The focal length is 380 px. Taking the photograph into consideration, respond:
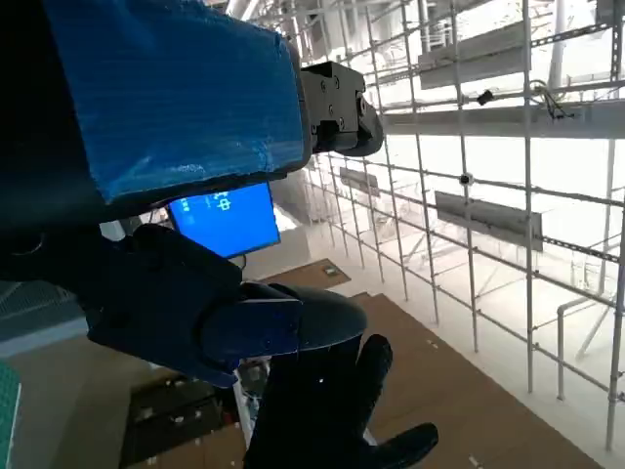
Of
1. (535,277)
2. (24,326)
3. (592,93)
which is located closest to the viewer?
(24,326)

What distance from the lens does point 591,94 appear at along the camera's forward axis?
1.850 metres

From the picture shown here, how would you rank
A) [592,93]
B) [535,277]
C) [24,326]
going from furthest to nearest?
[535,277]
[592,93]
[24,326]

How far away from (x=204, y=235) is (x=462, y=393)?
1.978m

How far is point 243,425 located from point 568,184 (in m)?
2.495

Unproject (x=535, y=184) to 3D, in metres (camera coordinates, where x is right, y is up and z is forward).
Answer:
(1.393, 0.328, 2.361)

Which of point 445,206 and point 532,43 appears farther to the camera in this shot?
point 445,206

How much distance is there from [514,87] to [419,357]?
186.3 cm

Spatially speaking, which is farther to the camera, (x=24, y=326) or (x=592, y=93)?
(x=592, y=93)

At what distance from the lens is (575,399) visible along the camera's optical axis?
230.3cm

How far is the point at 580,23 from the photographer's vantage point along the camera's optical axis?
1.802 meters

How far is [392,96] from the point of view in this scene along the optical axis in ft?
10.982

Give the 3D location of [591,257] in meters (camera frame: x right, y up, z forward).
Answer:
(1.624, -0.119, 2.198)

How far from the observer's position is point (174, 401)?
279.2 cm

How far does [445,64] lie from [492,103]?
46.7 centimetres

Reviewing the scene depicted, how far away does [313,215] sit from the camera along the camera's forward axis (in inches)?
197.68

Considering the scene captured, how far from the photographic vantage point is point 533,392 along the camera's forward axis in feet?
7.897

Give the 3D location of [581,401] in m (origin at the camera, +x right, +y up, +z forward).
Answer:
(1.627, -0.988, 2.282)

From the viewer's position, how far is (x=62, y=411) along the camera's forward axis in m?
1.890

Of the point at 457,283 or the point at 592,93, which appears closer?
the point at 592,93

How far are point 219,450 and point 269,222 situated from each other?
5.757ft

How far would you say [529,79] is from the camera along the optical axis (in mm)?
2061

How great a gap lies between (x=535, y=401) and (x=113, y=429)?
2.629 m
